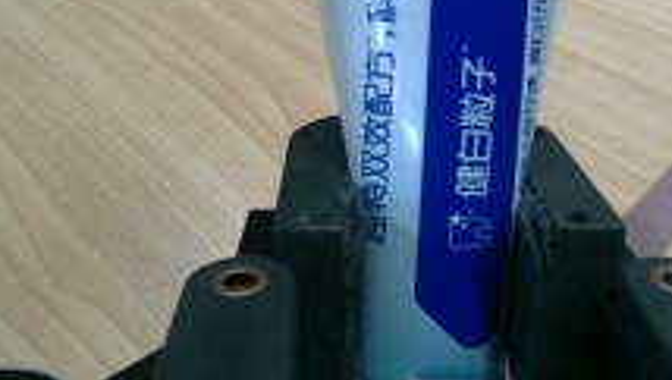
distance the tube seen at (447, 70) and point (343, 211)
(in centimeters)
Approximately 2 cm
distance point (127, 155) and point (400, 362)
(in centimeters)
Approximately 22 cm
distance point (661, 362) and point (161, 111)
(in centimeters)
Approximately 26 cm
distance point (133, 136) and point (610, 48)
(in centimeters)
Approximately 21 cm
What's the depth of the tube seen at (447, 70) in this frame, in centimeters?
Approximately 7 cm
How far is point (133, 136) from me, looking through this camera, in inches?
Approximately 11 in
